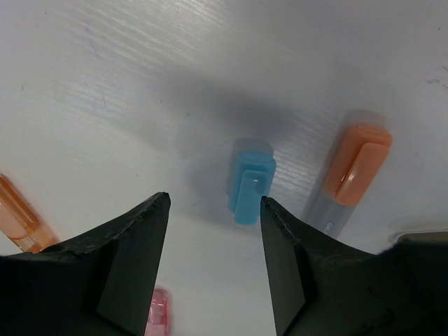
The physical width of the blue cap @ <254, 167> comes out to 2.2 cm.
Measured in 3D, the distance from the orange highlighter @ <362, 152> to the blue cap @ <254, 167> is 5.7 cm.
